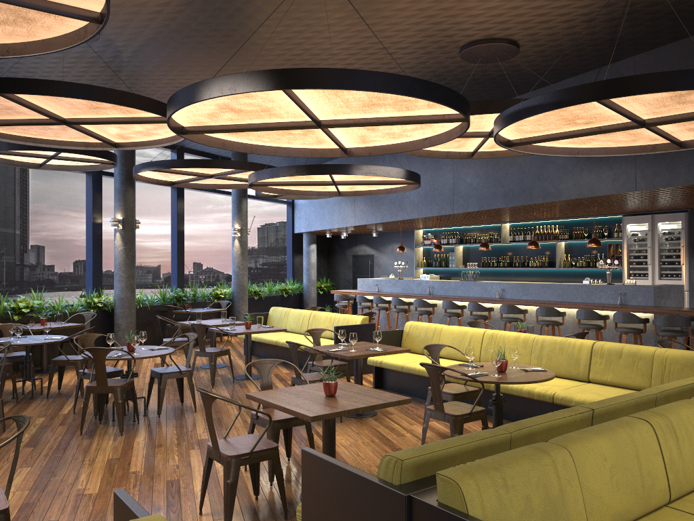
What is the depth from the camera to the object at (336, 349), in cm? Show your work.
Edges: (328, 350), (345, 349)
True size across the line of sight: about 19.6 cm
Size in the image = sqrt((345 - 328)^2 + (350 - 349)^2) = 17 px
Focal length: about 600 px
Distance = focal length * true size / size in the image = 600 * 19.6 / 17 = 691.8 cm
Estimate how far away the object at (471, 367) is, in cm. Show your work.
Edges: (458, 364), (483, 366)
True size across the line of sight: about 24.7 cm
Size in the image = sqrt((483 - 458)^2 + (366 - 364)^2) = 25 px
Distance = focal length * true size / size in the image = 600 * 24.7 / 25 = 592.8 cm
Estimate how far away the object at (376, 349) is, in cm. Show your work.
Edges: (367, 349), (385, 350)
True size across the line of sight: about 20.2 cm
Size in the image = sqrt((385 - 367)^2 + (350 - 349)^2) = 18 px
Distance = focal length * true size / size in the image = 600 * 20.2 / 18 = 673.3 cm
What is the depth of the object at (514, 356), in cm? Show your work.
Edges: (513, 346), (514, 369)
True size across the line of sight: about 22.1 cm
Size in the image = sqrt((514 - 513)^2 + (369 - 346)^2) = 23 px
Distance = focal length * true size / size in the image = 600 * 22.1 / 23 = 576.5 cm
